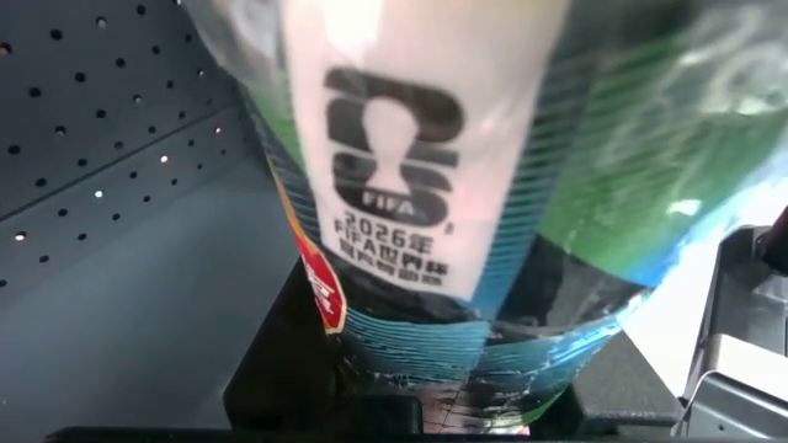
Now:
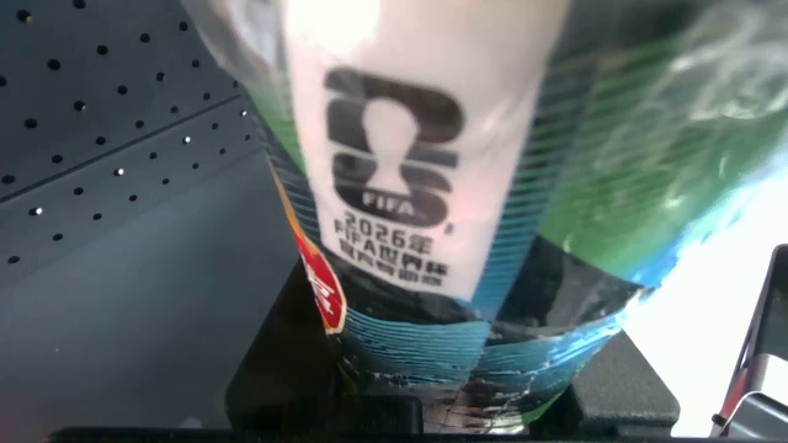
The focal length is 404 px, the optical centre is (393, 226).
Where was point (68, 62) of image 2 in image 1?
[47, 89]
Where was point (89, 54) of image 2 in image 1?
[67, 82]
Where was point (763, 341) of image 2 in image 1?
[716, 322]
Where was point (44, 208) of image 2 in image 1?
[28, 233]
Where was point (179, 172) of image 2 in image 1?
[159, 189]
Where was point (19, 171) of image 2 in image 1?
[5, 197]
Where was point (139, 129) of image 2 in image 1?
[119, 150]
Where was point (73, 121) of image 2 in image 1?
[55, 145]
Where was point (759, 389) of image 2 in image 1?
[715, 368]
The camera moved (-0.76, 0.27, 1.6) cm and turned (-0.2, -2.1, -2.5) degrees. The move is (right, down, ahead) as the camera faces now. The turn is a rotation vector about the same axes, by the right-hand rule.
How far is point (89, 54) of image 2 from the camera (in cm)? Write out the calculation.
Same point in image 1: (67, 82)
Lens distortion: small
Corrected for the turn = (67, 82) rotated by (0.2, 2.1, 2.5) degrees = (97, 71)
Shift in y = 71 - 54 = 17 px
Pixels from centre = 71 - 226 = -155 px
Depth = (focal length · move down - pixels from centre · move ahead) / shift = (404 · 0.27 - (-155) · 1.6) / 17 = (109.08 - (-248)) / 17 = 357.08 / 17 = 21.0 cm
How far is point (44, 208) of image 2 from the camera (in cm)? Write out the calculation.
Same point in image 1: (28, 233)
Lens distortion: small
Corrected for the turn = (28, 233) rotated by (0.2, 2.1, 2.5) degrees = (54, 216)
Shift in x = 54 - 44 = 10 px
Pixels from centre = 54 - 393 = -339 px
Depth = (focal length · move right - pixels from centre · move ahead) / shift = (404 · (-0.76) - (-339) · 1.6) / 10 = (-307.04 - (-542.4)) / 10 = 235.36 / 10 = 23.5 cm
